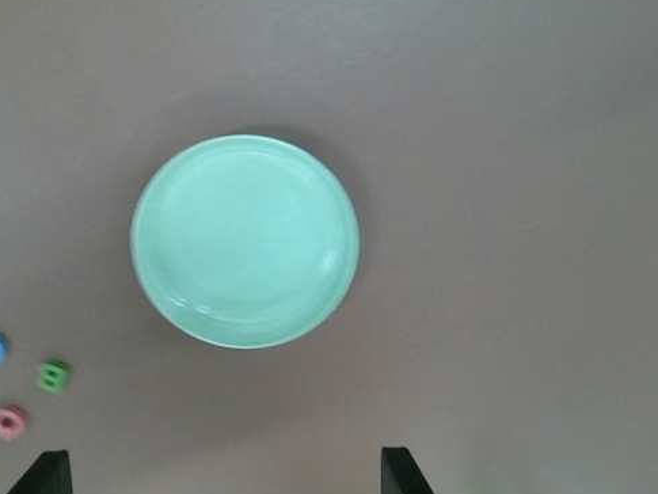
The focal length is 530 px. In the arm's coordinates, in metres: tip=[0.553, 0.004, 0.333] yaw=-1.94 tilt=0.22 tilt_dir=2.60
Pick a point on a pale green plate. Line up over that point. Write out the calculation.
Pale green plate: pixel (244, 227)
Going straight down, the gripper lands at: (258, 213)
Offset right in the picture ≈ -0.012 m
Offset up in the picture ≈ -0.012 m
Picture right, in the arm's axes = (cos(yaw), sin(yaw)) = (cos(-1.94), sin(-1.94)) = (-0.361, -0.933)
Picture up, in the arm's axes = (-sin(yaw), cos(yaw)) = (0.933, -0.361)
Move = offset right · picture right + offset up · picture up = -0.012 · (-0.361, -0.933) + (-0.012) · (0.933, -0.361) = (-0.007, 0.016) m
Goal = tip + move = (0.553, 0.004) + (-0.007, 0.016) = (0.546, 0.020) m
Length of the move = √((-0.007)² + 0.016²) = 0.017 m
Lined up to begin with (within 0.02 m)? 0.017 < 0.02, so yes
